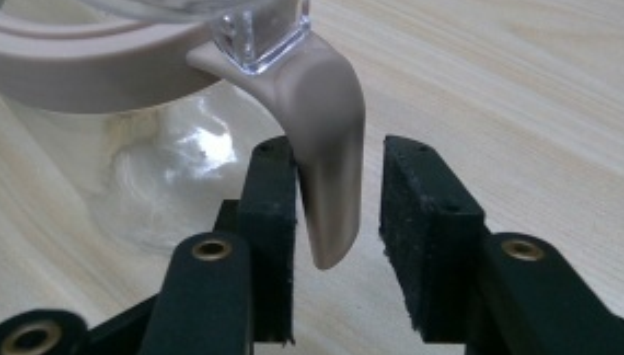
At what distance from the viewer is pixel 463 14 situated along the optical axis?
22.4 cm

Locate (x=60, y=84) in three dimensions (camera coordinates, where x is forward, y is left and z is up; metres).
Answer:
(0.071, 0.039, 0.014)

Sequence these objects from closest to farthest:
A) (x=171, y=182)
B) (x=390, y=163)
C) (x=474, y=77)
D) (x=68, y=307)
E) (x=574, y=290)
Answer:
(x=574, y=290), (x=390, y=163), (x=68, y=307), (x=171, y=182), (x=474, y=77)

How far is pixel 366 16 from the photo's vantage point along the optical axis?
0.223m

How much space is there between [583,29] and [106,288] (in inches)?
8.97

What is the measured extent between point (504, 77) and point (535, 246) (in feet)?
0.482

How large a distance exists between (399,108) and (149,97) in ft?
0.437

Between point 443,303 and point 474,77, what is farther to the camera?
point 474,77

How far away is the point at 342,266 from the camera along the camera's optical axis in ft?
0.519

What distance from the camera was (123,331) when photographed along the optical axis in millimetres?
65

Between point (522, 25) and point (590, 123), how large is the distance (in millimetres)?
60

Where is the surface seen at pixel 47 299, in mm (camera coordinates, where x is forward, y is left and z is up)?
(153, 85, -39)

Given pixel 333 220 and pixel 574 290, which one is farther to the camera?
pixel 333 220

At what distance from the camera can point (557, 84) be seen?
20.0 centimetres

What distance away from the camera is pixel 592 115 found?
19.1cm

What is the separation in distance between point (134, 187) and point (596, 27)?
0.215m

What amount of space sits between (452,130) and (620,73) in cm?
8.3

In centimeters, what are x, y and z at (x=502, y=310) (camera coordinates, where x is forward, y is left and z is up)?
(6.5, -2.5, -1.7)

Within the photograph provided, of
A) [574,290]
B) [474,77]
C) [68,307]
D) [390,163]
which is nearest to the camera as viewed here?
[574,290]

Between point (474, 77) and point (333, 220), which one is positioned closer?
point (333, 220)

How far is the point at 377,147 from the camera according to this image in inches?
7.22

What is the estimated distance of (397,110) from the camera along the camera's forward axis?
193mm

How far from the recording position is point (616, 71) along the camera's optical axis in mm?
204
